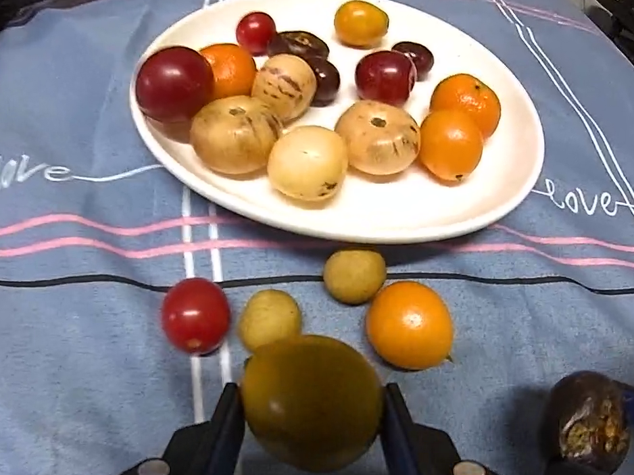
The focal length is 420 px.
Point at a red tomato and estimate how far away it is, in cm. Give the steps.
Location: (194, 313)
Opposite edges: (195, 278), (195, 354)
Span in the image = 354 - 278 = 76 px
Actual span ~ 3.1 cm
Distance from the camera = focal length * actual span / span in the image = 420 * 3.1 / 76 = 17.1 cm
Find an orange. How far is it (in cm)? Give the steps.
Location: (409, 323)
Opposite edges: (409, 281), (409, 369)
Span in the image = 369 - 281 = 88 px
Actual span ~ 3.7 cm
Distance from the camera = focal length * actual span / span in the image = 420 * 3.7 / 88 = 17.7 cm
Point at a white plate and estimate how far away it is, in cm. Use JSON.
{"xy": [412, 207], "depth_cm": 21.2}
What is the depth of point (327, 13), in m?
0.283
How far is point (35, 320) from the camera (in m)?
0.169
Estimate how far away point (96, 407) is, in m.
0.157
